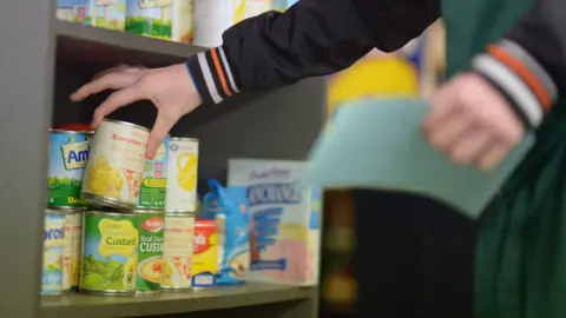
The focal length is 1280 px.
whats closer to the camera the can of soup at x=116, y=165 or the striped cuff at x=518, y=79 The striped cuff
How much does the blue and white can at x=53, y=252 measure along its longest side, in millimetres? Approximately 108 millimetres
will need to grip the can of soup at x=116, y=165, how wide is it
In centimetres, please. Approximately 7.3 centimetres
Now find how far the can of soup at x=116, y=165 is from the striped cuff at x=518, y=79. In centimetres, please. Approximately 64.9 centimetres
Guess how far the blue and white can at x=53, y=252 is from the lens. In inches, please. Approximately 64.7 inches
